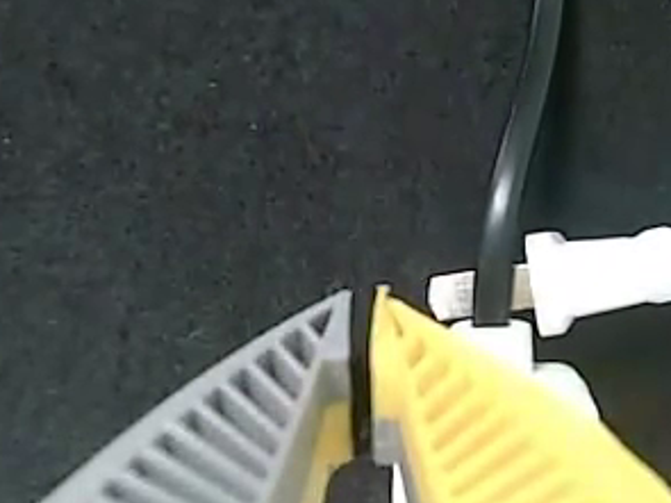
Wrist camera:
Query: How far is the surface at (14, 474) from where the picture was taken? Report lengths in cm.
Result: 16.8 centimeters
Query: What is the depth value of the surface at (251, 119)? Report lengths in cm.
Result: 16.3 centimeters
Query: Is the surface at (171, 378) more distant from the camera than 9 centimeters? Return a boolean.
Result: true
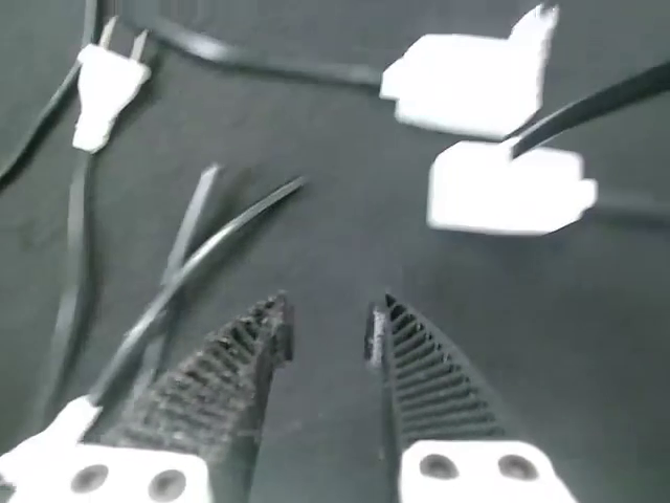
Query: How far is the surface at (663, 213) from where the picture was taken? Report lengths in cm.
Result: 19.7 centimeters
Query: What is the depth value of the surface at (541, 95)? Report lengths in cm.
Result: 20.2 centimeters
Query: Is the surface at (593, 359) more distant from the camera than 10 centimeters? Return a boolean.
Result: true
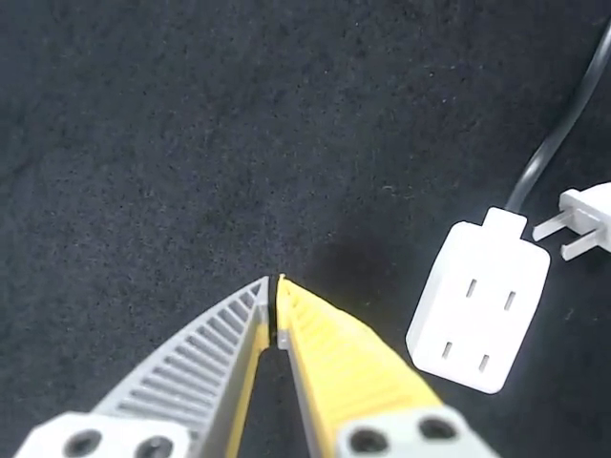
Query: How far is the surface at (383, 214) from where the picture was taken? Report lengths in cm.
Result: 14.9 centimeters
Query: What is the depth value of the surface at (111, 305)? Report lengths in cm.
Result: 15.3 centimeters
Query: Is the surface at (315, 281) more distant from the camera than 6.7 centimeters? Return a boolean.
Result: true
